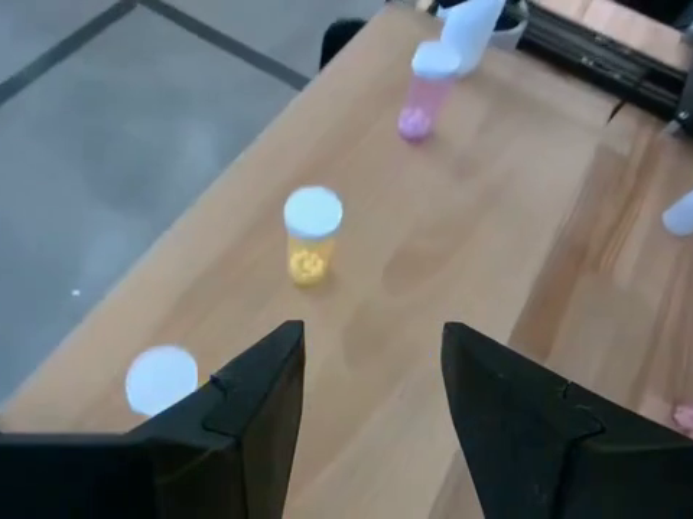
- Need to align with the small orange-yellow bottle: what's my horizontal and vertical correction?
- 2.3 cm left / 0.8 cm up
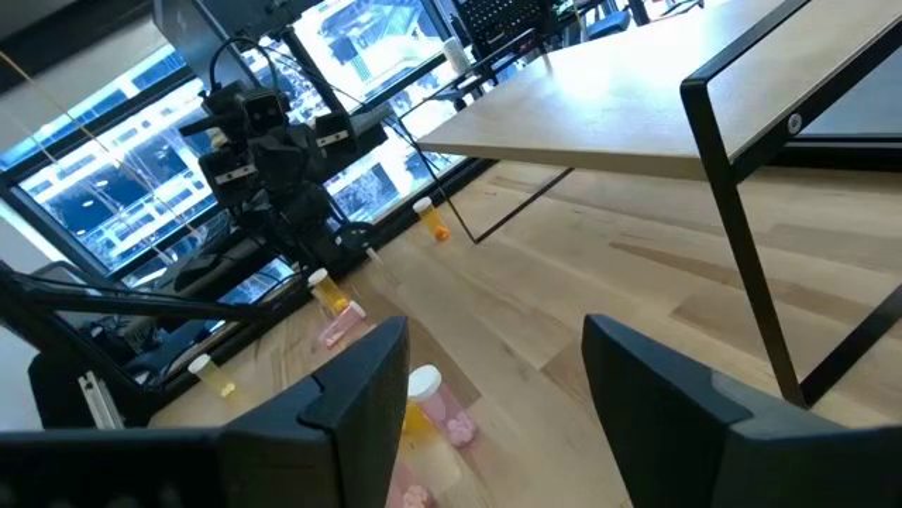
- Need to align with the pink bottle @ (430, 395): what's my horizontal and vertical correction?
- 3.1 cm left / 13.6 cm down
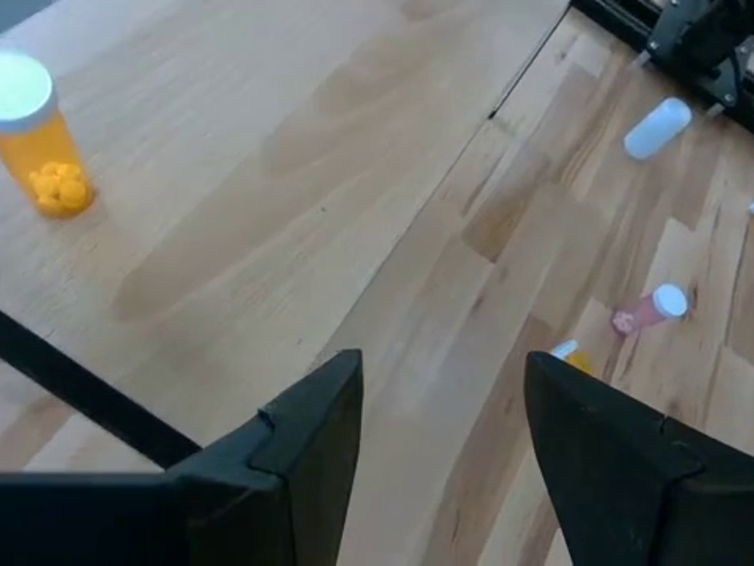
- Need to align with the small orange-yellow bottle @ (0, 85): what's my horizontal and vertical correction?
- 13.0 cm left / 6.1 cm up
